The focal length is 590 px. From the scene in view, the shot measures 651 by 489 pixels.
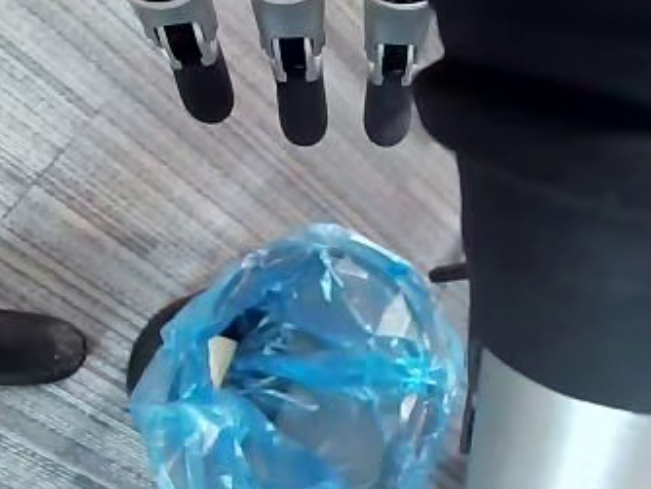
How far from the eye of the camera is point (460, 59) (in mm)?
60

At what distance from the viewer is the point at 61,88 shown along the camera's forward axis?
598 mm

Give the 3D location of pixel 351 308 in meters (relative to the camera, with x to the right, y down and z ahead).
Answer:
(0.023, 0.053, 0.492)

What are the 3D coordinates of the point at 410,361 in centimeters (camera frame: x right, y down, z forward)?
(6.9, 9.5, 47.9)

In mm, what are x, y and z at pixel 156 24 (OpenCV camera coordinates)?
(-39, -52, 144)

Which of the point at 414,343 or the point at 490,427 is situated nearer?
the point at 490,427

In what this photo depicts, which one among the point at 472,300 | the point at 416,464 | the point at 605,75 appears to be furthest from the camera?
the point at 416,464

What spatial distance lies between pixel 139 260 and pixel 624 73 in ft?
1.996

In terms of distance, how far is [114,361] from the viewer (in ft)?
1.992

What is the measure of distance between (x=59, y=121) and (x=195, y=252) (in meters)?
0.176

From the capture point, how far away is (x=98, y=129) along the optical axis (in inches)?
23.99

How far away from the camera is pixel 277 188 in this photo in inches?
26.79

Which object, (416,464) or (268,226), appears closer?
(416,464)

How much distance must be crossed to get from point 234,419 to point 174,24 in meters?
0.281

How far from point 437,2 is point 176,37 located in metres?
0.107

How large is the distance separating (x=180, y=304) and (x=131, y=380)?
0.081m

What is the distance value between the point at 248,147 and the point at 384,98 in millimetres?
518

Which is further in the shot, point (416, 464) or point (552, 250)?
point (416, 464)

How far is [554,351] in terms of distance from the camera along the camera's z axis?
66 mm

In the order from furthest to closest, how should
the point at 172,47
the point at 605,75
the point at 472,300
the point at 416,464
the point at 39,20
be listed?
the point at 39,20, the point at 416,464, the point at 172,47, the point at 472,300, the point at 605,75

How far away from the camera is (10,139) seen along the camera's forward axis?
1.908 ft

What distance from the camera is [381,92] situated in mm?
163

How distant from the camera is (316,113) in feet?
0.617
